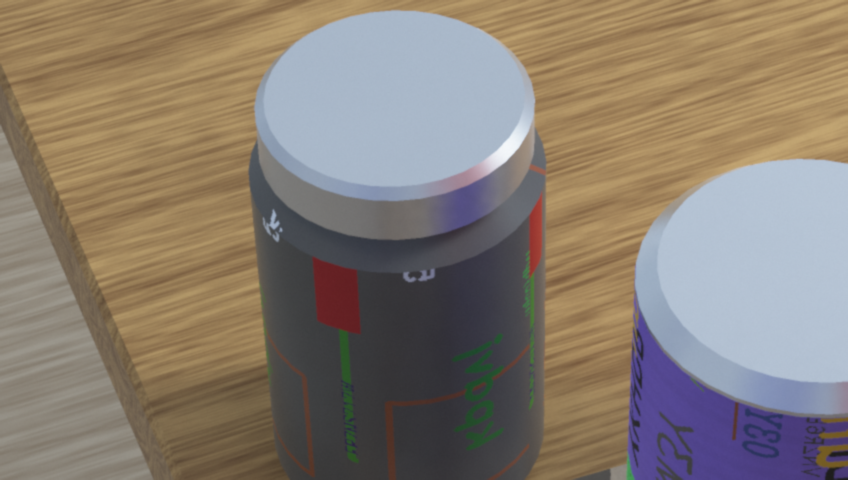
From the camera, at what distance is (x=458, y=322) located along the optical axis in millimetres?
574

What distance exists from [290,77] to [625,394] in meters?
0.132

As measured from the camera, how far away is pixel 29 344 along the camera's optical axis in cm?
186.6

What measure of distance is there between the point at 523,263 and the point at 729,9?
19.7 cm

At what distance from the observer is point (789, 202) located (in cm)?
52.5

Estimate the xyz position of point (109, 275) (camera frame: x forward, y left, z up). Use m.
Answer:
(0.687, 0.078, -0.009)

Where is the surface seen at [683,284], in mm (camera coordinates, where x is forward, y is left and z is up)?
(511, -48, -8)

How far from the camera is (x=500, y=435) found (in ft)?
1.995

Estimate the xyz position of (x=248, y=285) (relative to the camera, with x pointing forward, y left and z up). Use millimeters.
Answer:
(683, 43, -11)

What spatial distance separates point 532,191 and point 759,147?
0.155 metres

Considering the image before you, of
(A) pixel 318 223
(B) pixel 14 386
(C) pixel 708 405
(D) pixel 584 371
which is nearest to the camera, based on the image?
(C) pixel 708 405

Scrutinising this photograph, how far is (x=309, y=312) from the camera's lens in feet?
1.895

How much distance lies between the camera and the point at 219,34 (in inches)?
29.54

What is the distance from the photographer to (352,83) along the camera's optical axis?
1.873ft

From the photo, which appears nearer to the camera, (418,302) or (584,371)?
(418,302)

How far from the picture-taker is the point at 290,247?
568 millimetres

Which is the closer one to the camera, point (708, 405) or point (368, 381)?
point (708, 405)

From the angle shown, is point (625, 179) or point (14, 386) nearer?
point (625, 179)

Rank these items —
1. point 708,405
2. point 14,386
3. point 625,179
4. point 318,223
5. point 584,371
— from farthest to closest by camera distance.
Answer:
1. point 14,386
2. point 625,179
3. point 584,371
4. point 318,223
5. point 708,405

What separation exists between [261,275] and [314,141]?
0.045 meters

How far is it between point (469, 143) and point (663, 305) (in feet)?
0.224

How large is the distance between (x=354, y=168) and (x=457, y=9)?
8.23 inches

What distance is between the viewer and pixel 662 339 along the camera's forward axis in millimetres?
506
